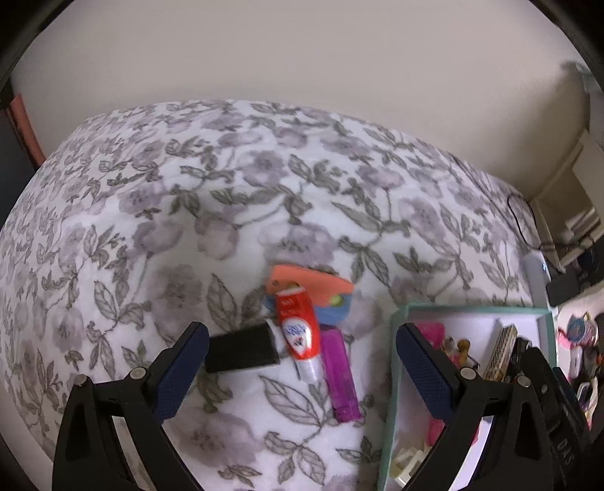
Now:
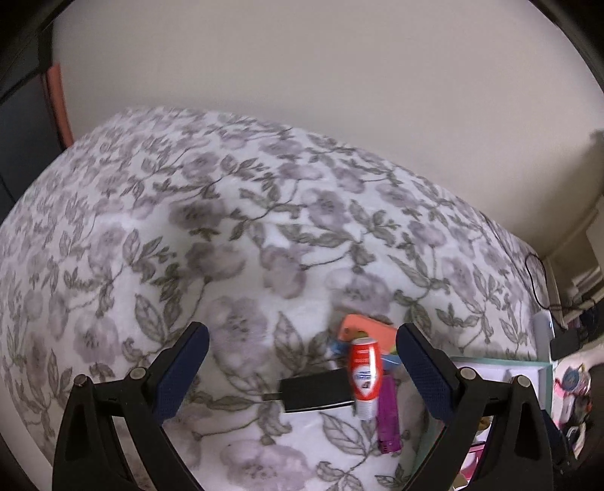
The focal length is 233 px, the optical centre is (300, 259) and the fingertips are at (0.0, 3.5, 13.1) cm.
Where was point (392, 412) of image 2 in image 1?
[344, 373]
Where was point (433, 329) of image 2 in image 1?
[392, 276]
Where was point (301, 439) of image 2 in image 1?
[242, 406]
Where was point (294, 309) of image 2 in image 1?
[227, 269]
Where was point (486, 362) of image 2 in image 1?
[467, 311]
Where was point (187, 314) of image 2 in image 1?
[133, 289]
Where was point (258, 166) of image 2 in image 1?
[198, 142]
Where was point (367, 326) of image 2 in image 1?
[300, 277]
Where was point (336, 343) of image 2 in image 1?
[267, 298]
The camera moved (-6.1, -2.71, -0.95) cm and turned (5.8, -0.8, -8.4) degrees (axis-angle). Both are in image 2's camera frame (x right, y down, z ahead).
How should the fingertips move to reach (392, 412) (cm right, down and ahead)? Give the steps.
Same point in image 1: (344, 373)
Lens distortion: too large to triangulate
Depth ≈ 16.4 cm
Right of the camera ≈ 8.3 cm
Down from the camera ≈ 13.7 cm
From the fingertips = (right, down, depth) - fingertips = (8.3, 13.7, 16.4) - (0.0, 3.5, 13.1) = (8.3, 10.2, 3.3) cm
If I closed now, would that point be between the fingertips? no
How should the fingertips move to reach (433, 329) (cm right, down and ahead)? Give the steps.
Same point in image 1: (392, 276)
Lens distortion: too large to triangulate
Depth ≈ 22.1 cm
Right of the camera ≈ 14.9 cm
Down from the camera ≈ 7.8 cm
From the fingertips = (right, down, depth) - fingertips = (14.9, 7.8, 22.1) - (0.0, 3.5, 13.1) = (14.9, 4.3, 9.0) cm
If I closed now, would that point be between the fingertips? no
